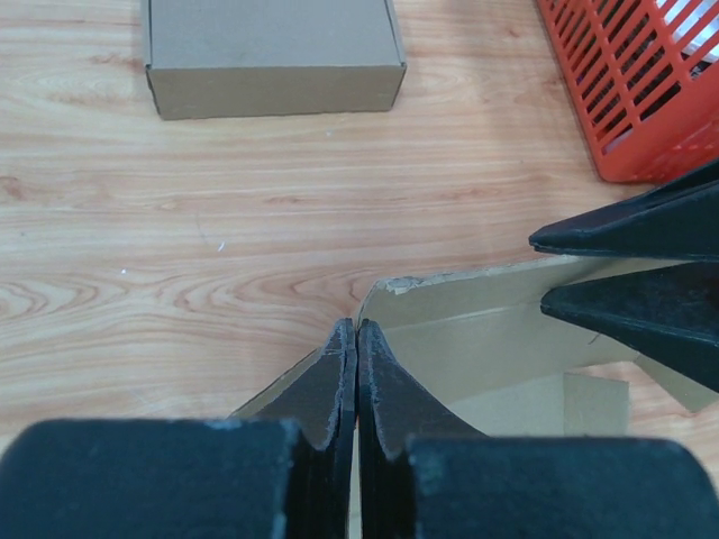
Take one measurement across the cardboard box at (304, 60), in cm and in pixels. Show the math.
Actual size ≈ 17.9 cm
Opposite edges: (144, 60), (404, 60)
Size in pixels = 404 − 144 = 260 px
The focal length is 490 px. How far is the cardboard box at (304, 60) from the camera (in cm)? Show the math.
Distance from the camera = focal length × actual size / size in pixels = 490 × 17.9 / 260 = 33.7 cm
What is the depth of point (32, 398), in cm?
28.2
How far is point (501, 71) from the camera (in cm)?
44.5
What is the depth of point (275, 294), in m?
0.332
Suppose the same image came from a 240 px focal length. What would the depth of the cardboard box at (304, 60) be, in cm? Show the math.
Distance from the camera = focal length × actual size / size in pixels = 240 × 17.9 / 260 = 16.5 cm
